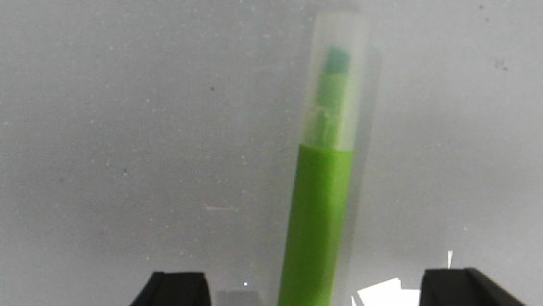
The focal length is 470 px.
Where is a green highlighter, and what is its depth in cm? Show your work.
Pixel: (340, 34)
Edges: (290, 214), (343, 221)
Size in pixels = sqrt((343 - 290)**2 + (221 - 214)**2) = 53 px
Actual size ~ 1.5 cm
Distance from the camera = focal length * actual size / size in pixels = 470 * 1.5 / 53 = 13.3 cm
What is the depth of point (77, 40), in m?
0.13
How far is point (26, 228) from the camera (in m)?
0.14
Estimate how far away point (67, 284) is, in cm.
14.4
